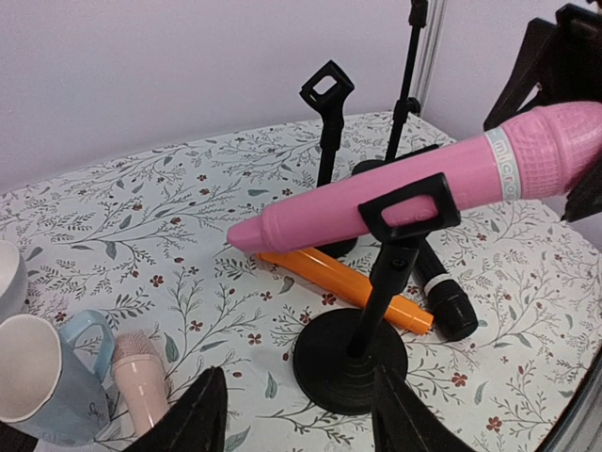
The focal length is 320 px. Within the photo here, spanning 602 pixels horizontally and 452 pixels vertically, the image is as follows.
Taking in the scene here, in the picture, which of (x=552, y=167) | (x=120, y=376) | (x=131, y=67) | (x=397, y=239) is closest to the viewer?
(x=552, y=167)

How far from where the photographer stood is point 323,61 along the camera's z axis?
0.648 metres

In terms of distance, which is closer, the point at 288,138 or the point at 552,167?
the point at 552,167

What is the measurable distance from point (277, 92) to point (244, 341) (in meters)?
0.524

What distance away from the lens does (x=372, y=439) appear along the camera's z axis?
0.231 m

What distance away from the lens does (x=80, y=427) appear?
0.164 meters

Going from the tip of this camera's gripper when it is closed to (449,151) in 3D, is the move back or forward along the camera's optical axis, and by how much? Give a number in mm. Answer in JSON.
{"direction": "forward", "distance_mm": 43}

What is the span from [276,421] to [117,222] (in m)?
0.339

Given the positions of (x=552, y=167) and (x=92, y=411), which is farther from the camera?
(x=92, y=411)

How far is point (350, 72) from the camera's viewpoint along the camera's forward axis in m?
0.696

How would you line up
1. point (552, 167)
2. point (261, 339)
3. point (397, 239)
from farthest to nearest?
1. point (261, 339)
2. point (397, 239)
3. point (552, 167)

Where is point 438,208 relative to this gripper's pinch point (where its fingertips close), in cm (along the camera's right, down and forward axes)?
(6.4, -5.8, 4.4)

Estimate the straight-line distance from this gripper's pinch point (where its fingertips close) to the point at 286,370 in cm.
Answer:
20.5

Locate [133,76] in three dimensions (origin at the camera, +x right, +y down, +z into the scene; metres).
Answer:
(-0.295, -0.259, 0.483)

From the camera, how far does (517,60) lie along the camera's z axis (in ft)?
0.443

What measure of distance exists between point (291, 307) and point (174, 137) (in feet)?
1.449

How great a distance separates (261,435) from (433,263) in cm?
26.1

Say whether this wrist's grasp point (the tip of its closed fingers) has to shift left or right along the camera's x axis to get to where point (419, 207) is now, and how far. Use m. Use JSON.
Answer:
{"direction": "right", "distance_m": 0.056}

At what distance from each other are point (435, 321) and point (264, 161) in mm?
378

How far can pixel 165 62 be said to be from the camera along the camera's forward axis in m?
0.498

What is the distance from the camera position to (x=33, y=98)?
1.321ft

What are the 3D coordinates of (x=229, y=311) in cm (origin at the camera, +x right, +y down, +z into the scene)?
(-7.1, 9.4, 32.4)

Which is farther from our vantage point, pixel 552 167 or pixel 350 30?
pixel 350 30

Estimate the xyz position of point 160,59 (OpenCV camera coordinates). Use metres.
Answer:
(-0.247, -0.290, 0.490)

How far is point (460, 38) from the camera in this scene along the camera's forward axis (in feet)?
2.142

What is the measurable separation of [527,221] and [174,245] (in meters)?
0.587

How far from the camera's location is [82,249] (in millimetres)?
365
